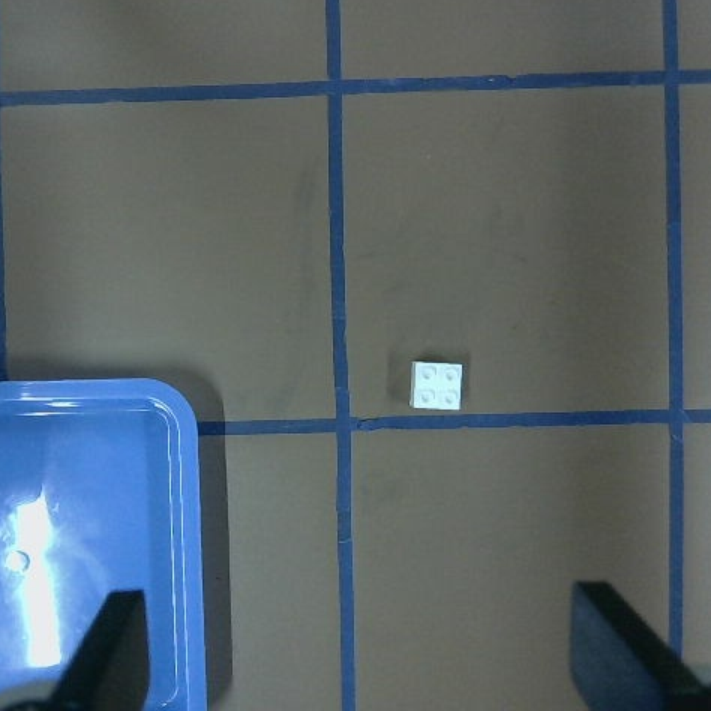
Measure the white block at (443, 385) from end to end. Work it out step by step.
Actual size ≈ 3.4 cm
Opposite edges: (411, 384), (461, 387)
Apparent size = √((461 - 411)² + (387 - 384)²) = 50 px
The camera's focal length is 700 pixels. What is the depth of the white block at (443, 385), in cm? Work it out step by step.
Depth = focal length × actual size / apparent size = 700 × 3.4 / 50 = 47.6 cm
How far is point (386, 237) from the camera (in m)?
0.493
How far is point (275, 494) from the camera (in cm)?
50.1
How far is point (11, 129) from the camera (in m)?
0.495
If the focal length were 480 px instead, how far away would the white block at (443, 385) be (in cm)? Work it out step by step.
Depth = focal length × actual size / apparent size = 480 × 3.4 / 50 = 32.6 cm
